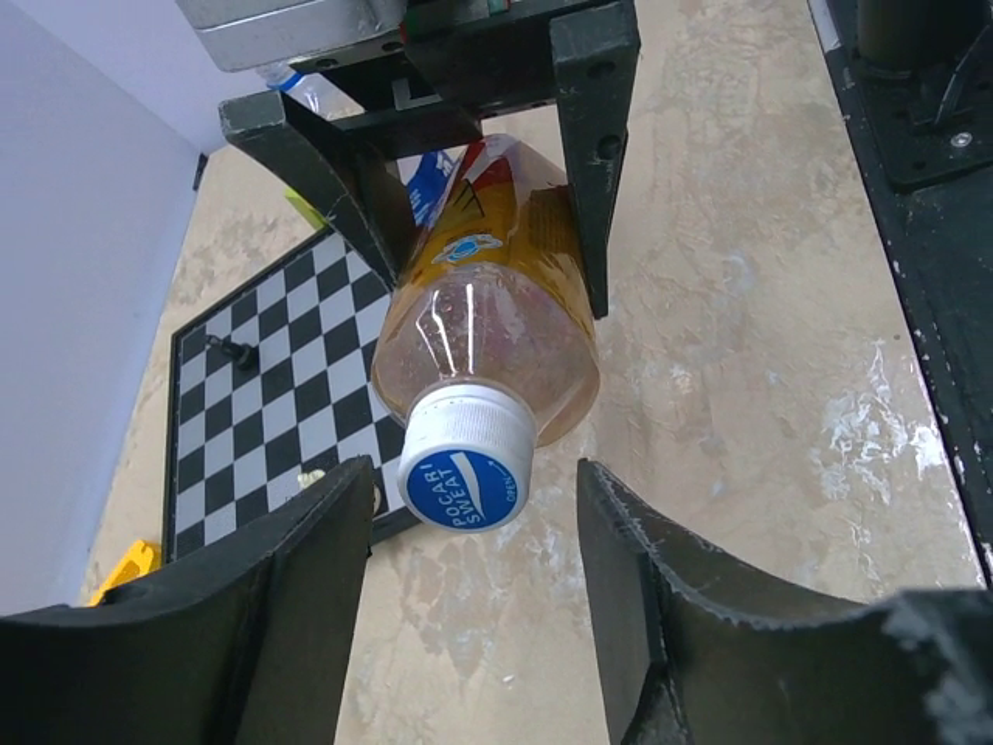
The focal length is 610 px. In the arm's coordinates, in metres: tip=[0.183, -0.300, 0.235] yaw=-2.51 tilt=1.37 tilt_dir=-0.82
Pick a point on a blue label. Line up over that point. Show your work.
Blue label: at (463, 489)
Where the gripper would land: (472, 477)
Gap right in the image ≈ 0.006 m
Gap up in the image ≈ -0.007 m
Image right, in the arm's axes = (cos(yaw), sin(yaw)) = (cos(-2.51), sin(-2.51)) = (-0.807, -0.590)
Image up, in the arm's axes = (-sin(yaw), cos(yaw)) = (0.590, -0.807)
Move = gap right * image right + gap up * image up = 0.006 * (-0.807, -0.590) + (-0.007) * (0.590, -0.807) = (-0.009, 0.002) m
Goal = tip + move = (0.183, -0.300) + (-0.009, 0.002) = (0.174, -0.298) m
Distance to move = sqrt((-0.009)^2 + 0.002^2) = 0.009 m
Lined up to begin with (within 0.02 m)? 0.009 < 0.02, so yes
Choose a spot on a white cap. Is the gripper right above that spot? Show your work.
White cap: at (470, 441)
Where the gripper would land: (472, 477)
Gap right in the image ≈ 0.013 m
Gap up in the image ≈ -0.001 m
Image right, in the arm's axes = (cos(yaw), sin(yaw)) = (cos(-2.51), sin(-2.51)) = (-0.807, -0.590)
Image up, in the arm's axes = (-sin(yaw), cos(yaw)) = (0.590, -0.807)
Move = gap right * image right + gap up * image up = 0.013 * (-0.807, -0.590) + (-0.001) * (0.590, -0.807) = (-0.011, -0.007) m
Goal = tip + move = (0.183, -0.300) + (-0.011, -0.007) = (0.172, -0.307) m
Distance to move = sqrt((-0.011)^2 + (-0.007)^2) = 0.013 m
Lined up (within 0.02 m)? 0.013 < 0.02, so yes
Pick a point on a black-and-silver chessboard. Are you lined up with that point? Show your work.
Black-and-silver chessboard: at (264, 426)
Where the gripper would land: (472, 477)
Gap right in the image ≈ -0.323 m
Gap up in the image ≈ 0.153 m
Image right, in the arm's axes = (cos(yaw), sin(yaw)) = (cos(-2.51), sin(-2.51)) = (-0.807, -0.590)
Image up, in the arm's axes = (-sin(yaw), cos(yaw)) = (0.590, -0.807)
Move = gap right * image right + gap up * image up = -0.323 * (-0.807, -0.590) + 0.153 * (0.590, -0.807) = (0.351, 0.067) m
Goal = tip + move = (0.183, -0.300) + (0.351, 0.067) = (0.534, -0.233) m
Distance to move = sqrt(0.351^2 + 0.067^2) = 0.357 m
Lined up (within 0.02 m)? 0.357 >= 0.02, so no
